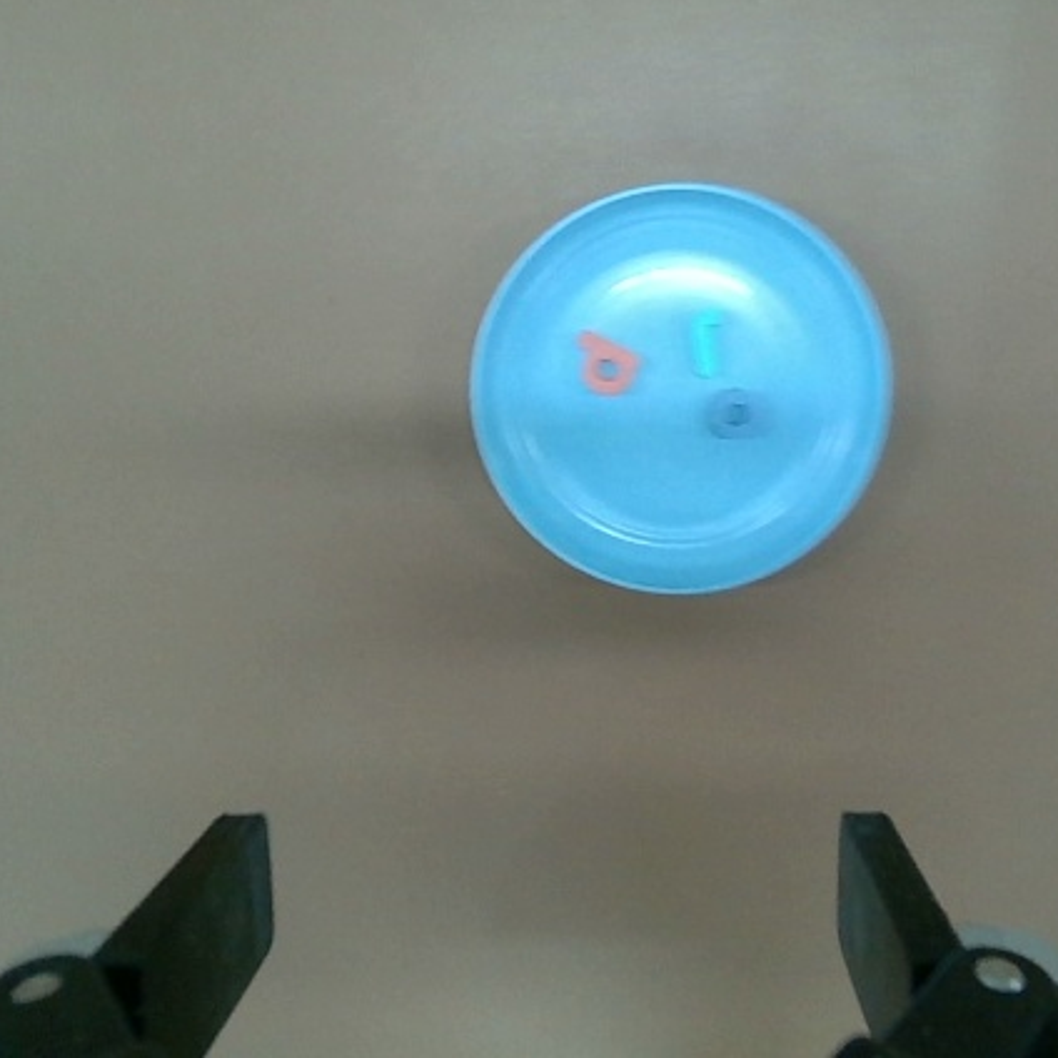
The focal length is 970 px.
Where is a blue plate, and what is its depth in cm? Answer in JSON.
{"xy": [687, 373], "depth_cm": 47.4}
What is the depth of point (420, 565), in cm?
50.3
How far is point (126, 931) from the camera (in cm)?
11.6
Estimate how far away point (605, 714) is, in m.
0.520
